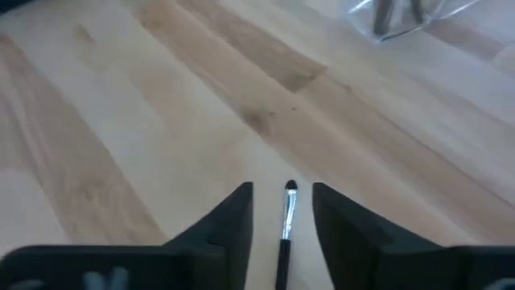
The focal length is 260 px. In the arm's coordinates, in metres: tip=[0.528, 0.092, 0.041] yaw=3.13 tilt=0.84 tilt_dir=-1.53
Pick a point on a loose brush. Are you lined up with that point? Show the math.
Loose brush: at (286, 219)
Where the gripper would land if lowered straight down: (281, 218)
Offset right in the image ≈ 0.004 m
Offset up in the image ≈ -0.001 m
Image right, in the arm's axes = (cos(yaw), sin(yaw)) = (cos(3.13), sin(3.13)) = (-1.000, 0.012)
Image up, in the arm's axes = (-sin(yaw), cos(yaw)) = (-0.012, -1.000)
Move = offset right * image right + offset up * image up = 0.004 * (-1.000, 0.012) + (-0.001) * (-0.012, -1.000) = (-0.004, 0.001) m
Target = tip + move = (0.528, 0.092) + (-0.004, 0.001) = (0.524, 0.093) m
Distance to move = sqrt((-0.004)^2 + 0.001^2) = 0.004 m
Lined up (within 0.02 m)? 0.004 < 0.02, so yes
